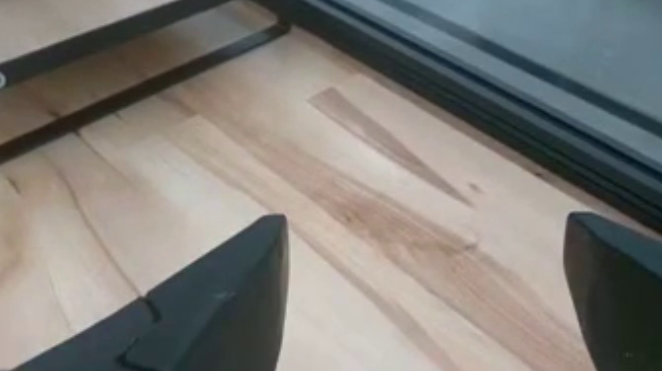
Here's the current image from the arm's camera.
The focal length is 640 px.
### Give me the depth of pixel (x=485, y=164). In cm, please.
Pixel (x=485, y=164) sits about 29.9 centimetres away.

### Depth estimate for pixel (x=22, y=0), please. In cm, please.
Roughly 30.7 centimetres from the viewpoint.

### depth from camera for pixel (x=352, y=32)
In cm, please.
Around 35.8 centimetres.

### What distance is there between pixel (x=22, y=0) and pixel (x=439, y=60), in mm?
Roughly 209 millimetres in a straight line.

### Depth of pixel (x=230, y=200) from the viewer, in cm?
Looks like 27.6 centimetres.

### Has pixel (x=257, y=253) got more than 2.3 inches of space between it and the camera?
yes

